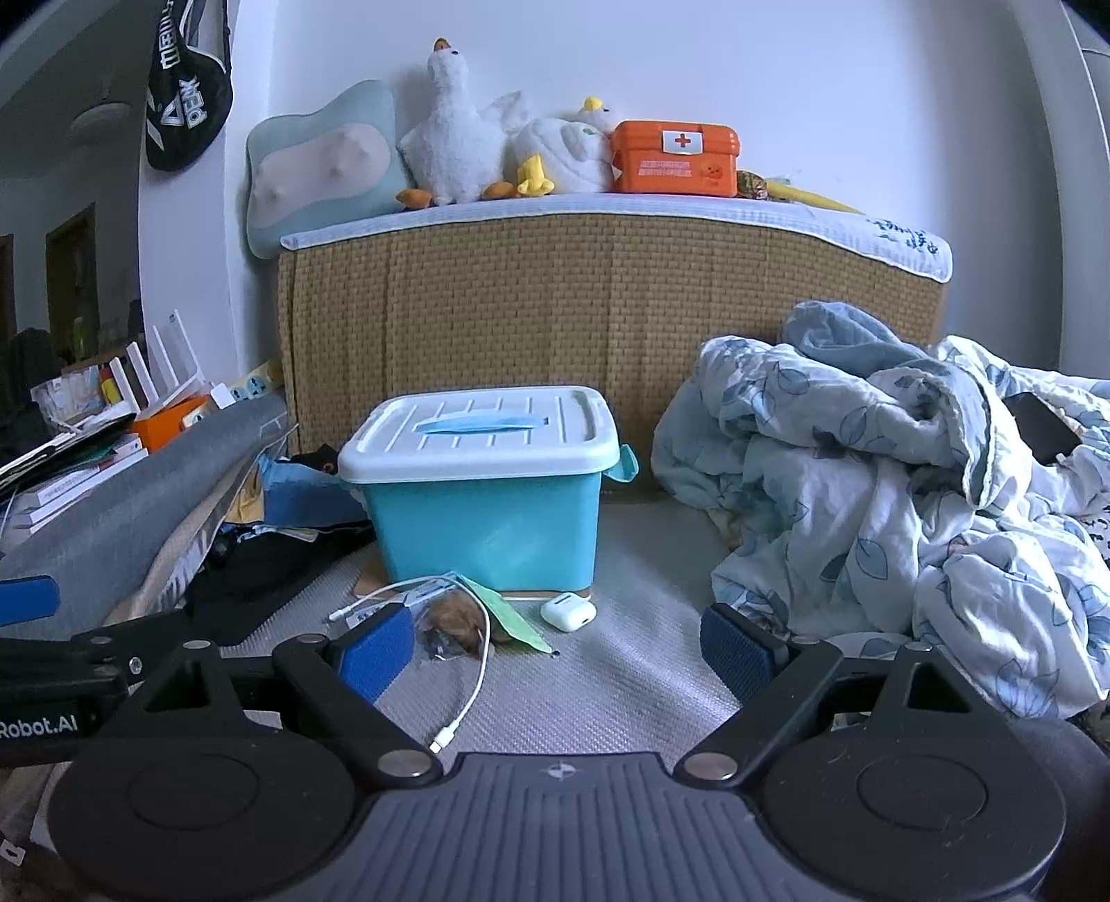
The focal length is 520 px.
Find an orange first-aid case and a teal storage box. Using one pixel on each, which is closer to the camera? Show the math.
Orange first-aid case: pixel (660, 157), depth ≈ 65.7 cm
Teal storage box: pixel (483, 483), depth ≈ 45.2 cm
Compare the depths: 45.2 < 65.7
Closer: teal storage box
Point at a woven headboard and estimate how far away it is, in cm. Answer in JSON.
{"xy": [610, 305], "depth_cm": 71.1}
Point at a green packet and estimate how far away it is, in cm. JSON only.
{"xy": [518, 628], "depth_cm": 43.9}
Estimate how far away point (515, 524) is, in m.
0.473
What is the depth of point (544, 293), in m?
0.708
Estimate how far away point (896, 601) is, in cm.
33.4
